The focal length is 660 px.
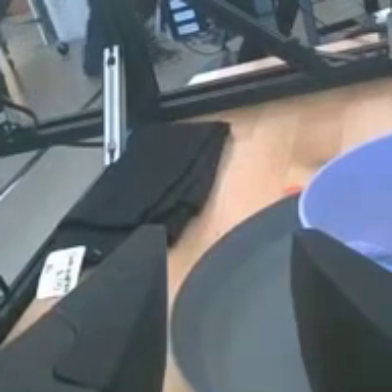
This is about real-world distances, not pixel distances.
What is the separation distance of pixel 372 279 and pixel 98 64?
755 mm

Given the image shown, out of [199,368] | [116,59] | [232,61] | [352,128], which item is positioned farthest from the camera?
[232,61]

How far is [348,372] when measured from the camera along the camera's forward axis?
0.088 metres

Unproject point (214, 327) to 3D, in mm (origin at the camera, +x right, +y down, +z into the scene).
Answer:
(11, 79, 406)

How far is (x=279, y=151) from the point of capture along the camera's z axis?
64.2 centimetres

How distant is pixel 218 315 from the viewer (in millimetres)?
417

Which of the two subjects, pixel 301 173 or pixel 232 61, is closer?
pixel 301 173

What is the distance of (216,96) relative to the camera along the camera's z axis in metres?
0.792

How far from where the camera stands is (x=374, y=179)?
0.392 meters

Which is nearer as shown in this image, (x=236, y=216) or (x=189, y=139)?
(x=236, y=216)

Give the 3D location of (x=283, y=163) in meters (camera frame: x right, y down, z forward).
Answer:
(0.080, -0.030, 0.614)

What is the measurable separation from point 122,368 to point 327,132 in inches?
23.67

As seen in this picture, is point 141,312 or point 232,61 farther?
point 232,61

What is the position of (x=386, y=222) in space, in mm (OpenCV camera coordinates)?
(111, 15, 394)

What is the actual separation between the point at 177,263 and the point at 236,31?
35.0cm

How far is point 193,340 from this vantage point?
394 millimetres

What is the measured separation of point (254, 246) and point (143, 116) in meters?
0.391

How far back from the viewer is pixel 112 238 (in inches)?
21.43

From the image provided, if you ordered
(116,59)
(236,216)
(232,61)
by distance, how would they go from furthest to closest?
1. (232,61)
2. (116,59)
3. (236,216)

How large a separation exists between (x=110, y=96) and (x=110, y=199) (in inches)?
8.04

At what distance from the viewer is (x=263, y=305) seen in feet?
1.376

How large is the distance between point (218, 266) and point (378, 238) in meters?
0.109

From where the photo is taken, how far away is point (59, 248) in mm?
561
